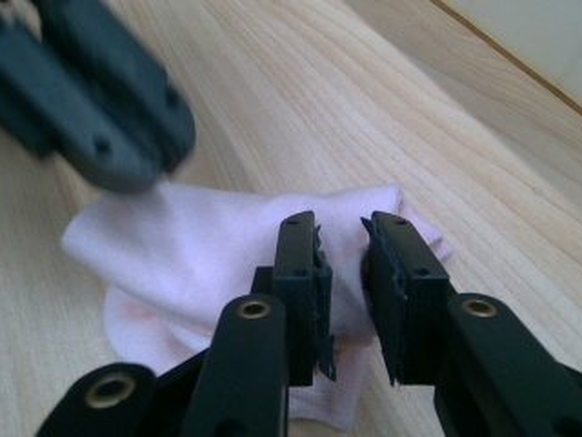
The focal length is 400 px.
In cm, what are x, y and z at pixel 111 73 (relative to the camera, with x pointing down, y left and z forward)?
(-2.9, 3.6, 8.2)

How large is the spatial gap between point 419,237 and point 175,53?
15.6 centimetres

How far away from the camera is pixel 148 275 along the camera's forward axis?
0.095 meters

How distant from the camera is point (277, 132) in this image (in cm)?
16.1

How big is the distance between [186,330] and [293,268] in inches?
1.66

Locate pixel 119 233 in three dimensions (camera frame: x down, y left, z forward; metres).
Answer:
(0.004, 0.041, 0.097)

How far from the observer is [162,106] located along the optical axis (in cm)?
8.4

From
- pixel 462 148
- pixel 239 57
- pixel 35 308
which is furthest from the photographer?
pixel 239 57

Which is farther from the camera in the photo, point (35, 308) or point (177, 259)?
point (35, 308)

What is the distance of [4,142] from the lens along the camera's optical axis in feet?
0.526

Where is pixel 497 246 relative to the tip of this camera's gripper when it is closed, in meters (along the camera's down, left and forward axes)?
(0.003, -0.057, 0.020)

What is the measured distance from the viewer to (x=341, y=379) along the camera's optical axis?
94mm

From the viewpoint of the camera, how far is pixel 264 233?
0.330ft

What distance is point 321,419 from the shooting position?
0.090 m

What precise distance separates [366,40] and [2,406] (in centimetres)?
19.6

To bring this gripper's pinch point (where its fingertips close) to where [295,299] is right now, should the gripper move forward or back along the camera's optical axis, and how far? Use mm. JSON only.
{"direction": "back", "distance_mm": 43}

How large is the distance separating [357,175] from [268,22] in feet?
0.337

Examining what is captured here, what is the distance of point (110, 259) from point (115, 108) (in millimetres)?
35

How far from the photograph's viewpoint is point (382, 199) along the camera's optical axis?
100mm

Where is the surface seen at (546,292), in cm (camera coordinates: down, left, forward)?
(2.4, -8.2, 12.3)

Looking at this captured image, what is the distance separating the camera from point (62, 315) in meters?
0.123

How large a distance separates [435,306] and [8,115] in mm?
87

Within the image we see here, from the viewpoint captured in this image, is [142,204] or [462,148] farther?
[462,148]

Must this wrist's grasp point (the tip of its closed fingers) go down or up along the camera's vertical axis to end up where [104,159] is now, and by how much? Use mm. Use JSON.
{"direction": "up", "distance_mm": 18}

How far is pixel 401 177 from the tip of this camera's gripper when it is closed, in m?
0.050

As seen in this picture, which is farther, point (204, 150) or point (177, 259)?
point (204, 150)

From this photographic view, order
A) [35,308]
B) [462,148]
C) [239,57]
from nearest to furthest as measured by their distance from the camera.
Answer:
[35,308] → [462,148] → [239,57]
